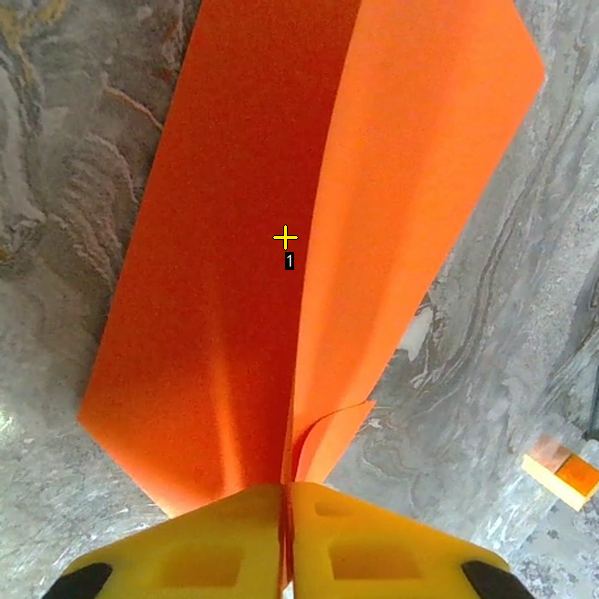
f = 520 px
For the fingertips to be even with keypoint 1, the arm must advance 1.8 cm.
